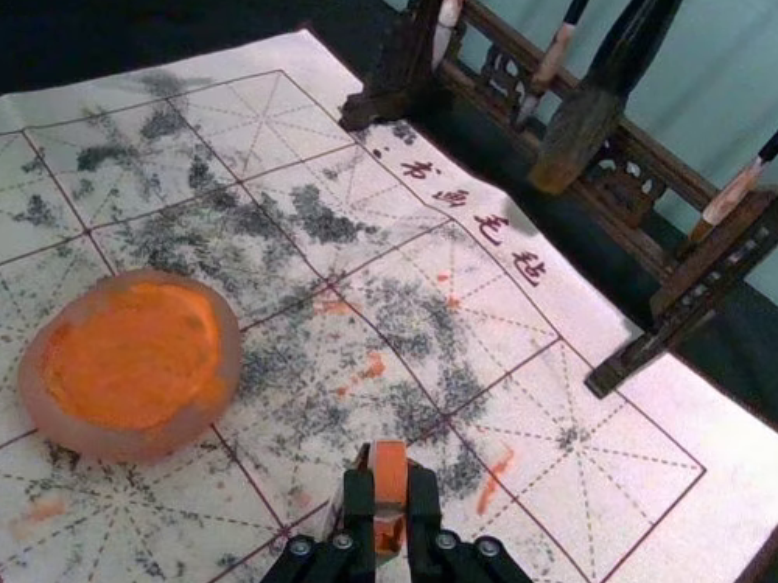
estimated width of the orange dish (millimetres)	101
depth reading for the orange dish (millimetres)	280
